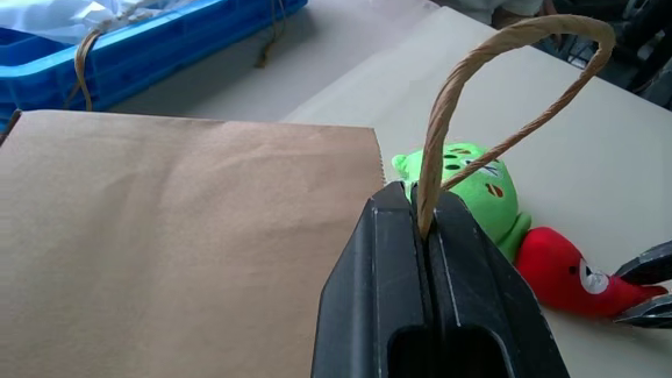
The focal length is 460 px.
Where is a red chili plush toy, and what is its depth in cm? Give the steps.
Position in the image: (551, 265)
Edge pixels: (519, 251), (627, 308)
Apparent span = sqrt((627 - 519)^2 + (308 - 251)^2) = 122 px
Physical span ≈ 8.0 cm
Distance = focal length * physical span / apparent span = 460 * 8.0 / 122 = 30.2 cm
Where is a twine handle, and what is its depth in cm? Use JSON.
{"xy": [530, 30], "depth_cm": 7.7}
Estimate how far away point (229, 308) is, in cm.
12.3
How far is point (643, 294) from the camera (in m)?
0.303
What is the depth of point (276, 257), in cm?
13.4
